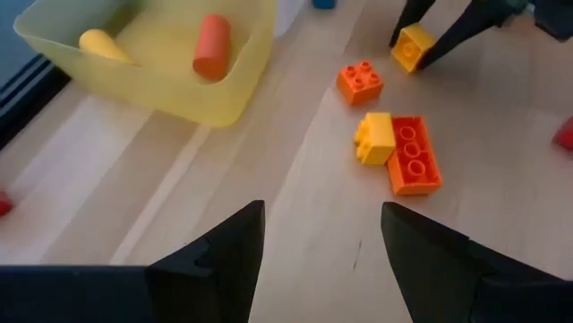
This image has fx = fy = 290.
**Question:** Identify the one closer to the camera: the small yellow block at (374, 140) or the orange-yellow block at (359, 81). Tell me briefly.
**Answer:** The small yellow block is closer.

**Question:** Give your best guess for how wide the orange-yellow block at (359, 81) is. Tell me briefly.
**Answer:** Around 1.5 inches across.

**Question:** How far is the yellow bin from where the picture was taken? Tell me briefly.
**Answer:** It's roughly 12.7 inches from the lens.

